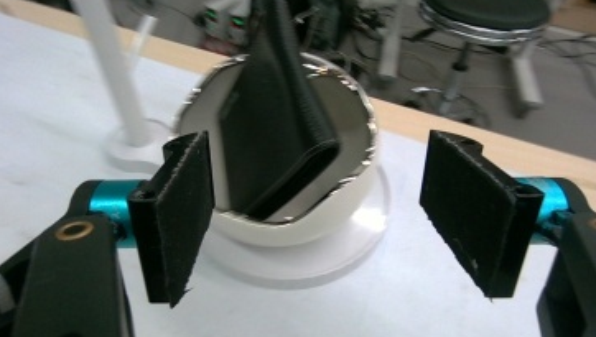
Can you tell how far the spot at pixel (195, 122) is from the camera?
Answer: Roughly 24.3 cm
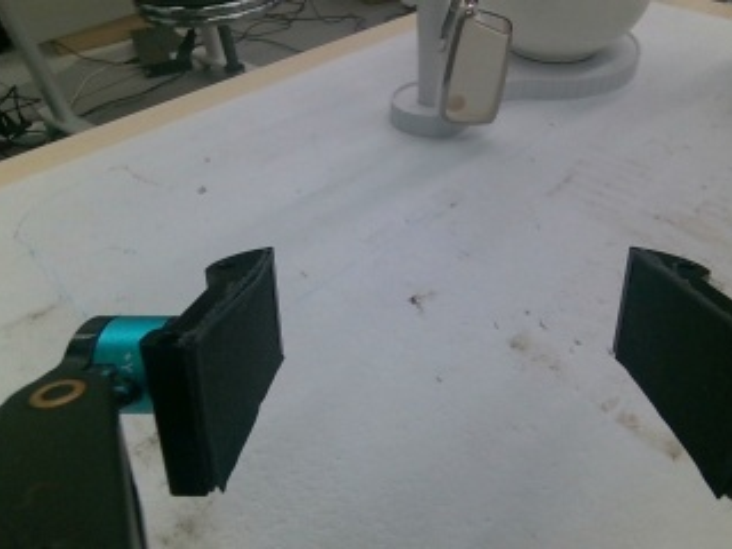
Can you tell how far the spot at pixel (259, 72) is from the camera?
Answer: Roughly 46.4 cm
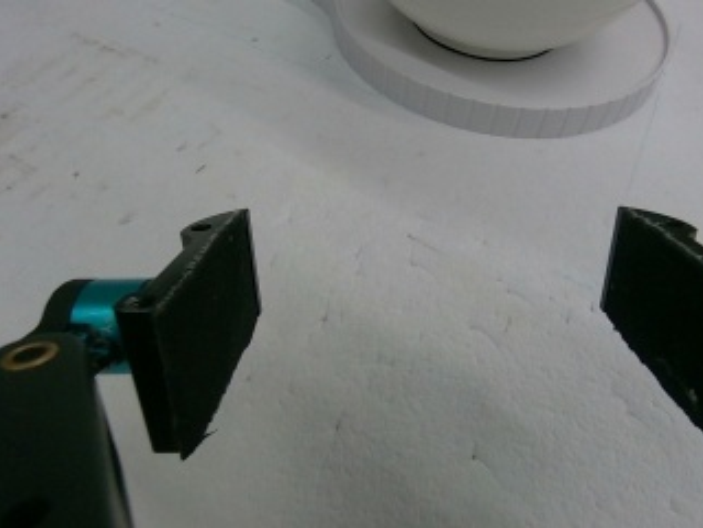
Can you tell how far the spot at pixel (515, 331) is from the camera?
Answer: Roughly 14.4 cm
